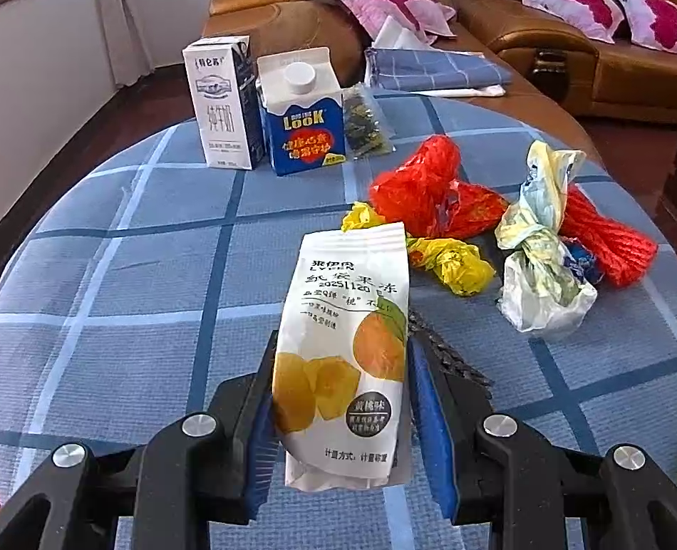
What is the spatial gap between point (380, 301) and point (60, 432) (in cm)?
22.1

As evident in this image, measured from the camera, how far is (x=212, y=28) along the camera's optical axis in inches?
41.82

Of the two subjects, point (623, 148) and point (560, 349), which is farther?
point (623, 148)

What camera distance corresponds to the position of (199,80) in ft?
1.20

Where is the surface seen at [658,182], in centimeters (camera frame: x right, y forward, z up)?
(128.9, 139.9, 34.4)

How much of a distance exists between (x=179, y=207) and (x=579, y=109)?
1884mm

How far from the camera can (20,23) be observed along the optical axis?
4.033ft

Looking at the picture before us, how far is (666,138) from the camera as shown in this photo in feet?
5.36

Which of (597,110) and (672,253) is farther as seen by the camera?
(597,110)

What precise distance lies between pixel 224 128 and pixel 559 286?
1.061ft

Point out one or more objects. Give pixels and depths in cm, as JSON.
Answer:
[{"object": "round table", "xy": [120, 309], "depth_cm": 29.4}, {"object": "small dark packet", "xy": [365, 120], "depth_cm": 44.4}, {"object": "knotted white bag", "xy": [540, 252], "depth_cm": 25.4}, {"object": "white snack pouch", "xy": [344, 338], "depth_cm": 11.0}]

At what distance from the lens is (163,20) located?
7.009 ft

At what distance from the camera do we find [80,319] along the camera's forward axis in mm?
285

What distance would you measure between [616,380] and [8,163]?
188.4cm

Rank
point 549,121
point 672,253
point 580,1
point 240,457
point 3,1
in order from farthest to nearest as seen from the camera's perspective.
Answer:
point 580,1, point 3,1, point 549,121, point 672,253, point 240,457

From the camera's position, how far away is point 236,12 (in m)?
1.10

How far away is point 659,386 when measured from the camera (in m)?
0.21

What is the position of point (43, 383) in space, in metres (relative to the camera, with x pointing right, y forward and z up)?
(-0.196, 0.239, -0.077)
